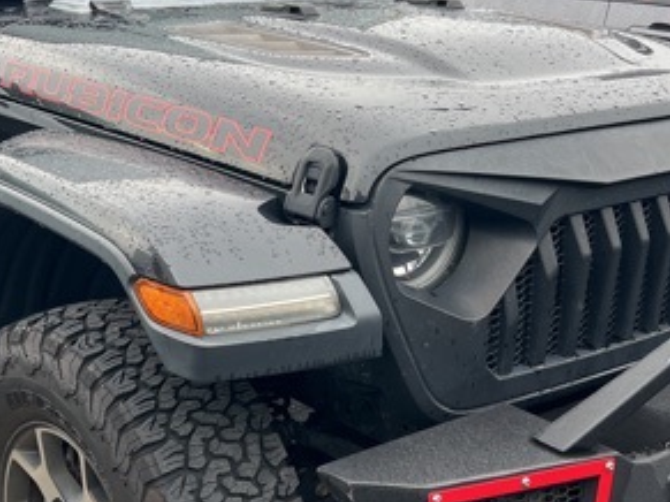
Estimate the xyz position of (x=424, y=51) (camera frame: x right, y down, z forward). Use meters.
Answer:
(0.19, -0.42, 2.51)

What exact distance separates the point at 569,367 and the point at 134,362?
822 millimetres

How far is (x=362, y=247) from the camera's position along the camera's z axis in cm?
203

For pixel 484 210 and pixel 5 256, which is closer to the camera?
pixel 484 210

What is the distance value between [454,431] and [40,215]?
2.82 feet

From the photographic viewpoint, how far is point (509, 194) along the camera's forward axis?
2.10m

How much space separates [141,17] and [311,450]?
1.16 m

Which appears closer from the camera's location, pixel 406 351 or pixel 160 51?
pixel 406 351

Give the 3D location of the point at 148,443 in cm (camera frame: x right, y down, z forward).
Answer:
(-32, 33, 200)

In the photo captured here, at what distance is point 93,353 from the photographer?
2115 millimetres

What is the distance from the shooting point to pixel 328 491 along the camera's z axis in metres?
2.04

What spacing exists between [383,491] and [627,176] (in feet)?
2.45

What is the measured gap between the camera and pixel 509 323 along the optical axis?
2.16m

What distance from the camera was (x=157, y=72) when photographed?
8.01 feet

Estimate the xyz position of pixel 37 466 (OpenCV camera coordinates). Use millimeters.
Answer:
(-596, 432, 2346)

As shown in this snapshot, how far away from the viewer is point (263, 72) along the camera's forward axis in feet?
7.77

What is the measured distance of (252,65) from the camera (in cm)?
242

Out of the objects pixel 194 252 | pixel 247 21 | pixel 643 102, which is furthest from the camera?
pixel 247 21

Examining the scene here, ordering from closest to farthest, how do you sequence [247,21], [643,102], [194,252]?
1. [194,252]
2. [643,102]
3. [247,21]

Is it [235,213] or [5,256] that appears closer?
[235,213]

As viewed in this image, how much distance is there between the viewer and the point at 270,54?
8.19 feet

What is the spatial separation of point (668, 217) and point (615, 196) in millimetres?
166

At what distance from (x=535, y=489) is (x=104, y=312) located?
2.80ft
